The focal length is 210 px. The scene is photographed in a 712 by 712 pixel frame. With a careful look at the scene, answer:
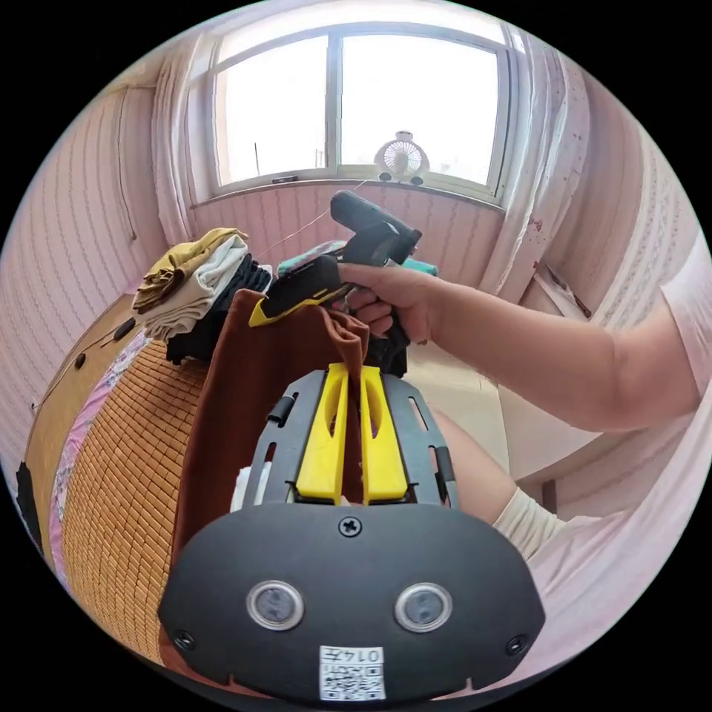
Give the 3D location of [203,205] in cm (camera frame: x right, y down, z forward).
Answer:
(-116.9, -120.1, 103.3)

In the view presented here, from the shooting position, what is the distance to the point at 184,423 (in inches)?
17.26

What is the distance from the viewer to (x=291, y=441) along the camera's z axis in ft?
0.244

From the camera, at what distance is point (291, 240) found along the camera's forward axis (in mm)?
1181

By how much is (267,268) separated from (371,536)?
33.24 inches

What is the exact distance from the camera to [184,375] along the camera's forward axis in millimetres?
538

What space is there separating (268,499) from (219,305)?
0.552m

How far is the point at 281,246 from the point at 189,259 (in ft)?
3.328

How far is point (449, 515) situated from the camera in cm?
4.7

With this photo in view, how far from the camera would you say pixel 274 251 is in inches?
48.93

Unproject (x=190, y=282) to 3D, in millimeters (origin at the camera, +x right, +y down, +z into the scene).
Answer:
(-376, -182, 357)

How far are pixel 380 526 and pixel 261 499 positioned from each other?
39 mm

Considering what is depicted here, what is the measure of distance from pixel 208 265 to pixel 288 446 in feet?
1.774

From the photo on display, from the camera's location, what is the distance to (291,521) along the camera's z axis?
0.046 meters

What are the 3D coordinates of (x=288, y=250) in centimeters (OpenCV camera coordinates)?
(-45.6, -75.2, 122.7)

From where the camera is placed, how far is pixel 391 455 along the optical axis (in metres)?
0.072

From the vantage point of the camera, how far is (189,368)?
555mm

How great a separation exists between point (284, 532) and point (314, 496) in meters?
0.018
